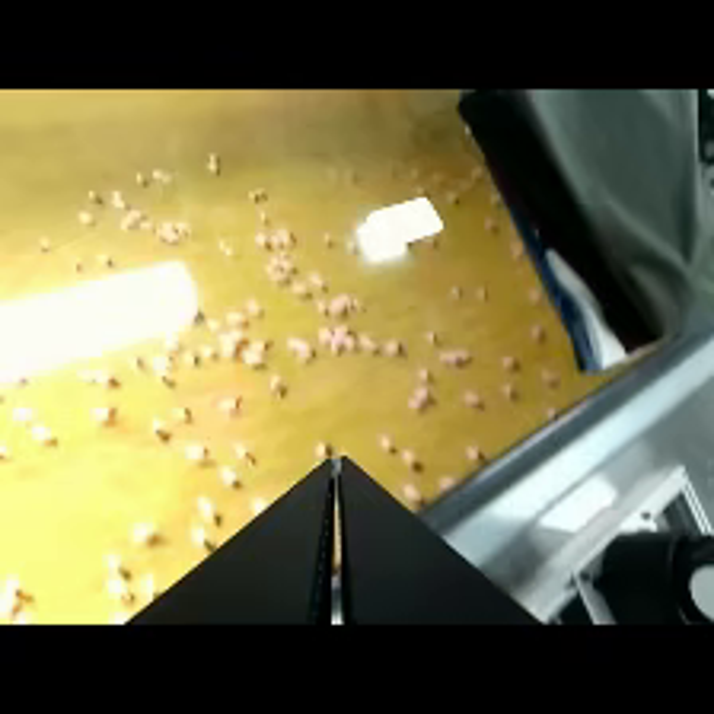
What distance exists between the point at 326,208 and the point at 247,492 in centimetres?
27.8

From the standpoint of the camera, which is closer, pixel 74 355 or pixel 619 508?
pixel 74 355

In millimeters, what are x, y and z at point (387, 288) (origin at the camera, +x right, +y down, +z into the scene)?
(52, -77, 728)

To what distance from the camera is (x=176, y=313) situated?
59.1cm

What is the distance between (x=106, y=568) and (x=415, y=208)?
0.461m

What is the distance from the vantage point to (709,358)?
1.014m

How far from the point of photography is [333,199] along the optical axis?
0.717m

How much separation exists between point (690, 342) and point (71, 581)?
841 mm

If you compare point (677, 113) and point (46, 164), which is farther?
point (677, 113)

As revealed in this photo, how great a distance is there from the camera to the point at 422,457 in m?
0.700

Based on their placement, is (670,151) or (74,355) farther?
(670,151)

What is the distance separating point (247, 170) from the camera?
26.30 inches

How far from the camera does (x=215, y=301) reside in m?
0.613

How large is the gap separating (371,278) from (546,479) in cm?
26.8

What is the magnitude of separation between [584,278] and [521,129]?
17.3cm

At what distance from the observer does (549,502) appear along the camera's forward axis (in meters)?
0.759

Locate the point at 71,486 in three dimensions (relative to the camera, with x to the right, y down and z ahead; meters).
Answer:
(-0.175, 0.078, 0.513)

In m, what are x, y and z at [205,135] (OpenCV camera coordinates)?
(-0.108, -0.199, 0.651)

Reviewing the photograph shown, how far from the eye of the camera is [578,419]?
0.843m

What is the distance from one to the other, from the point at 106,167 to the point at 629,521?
0.612 meters

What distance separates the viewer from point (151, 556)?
0.534m
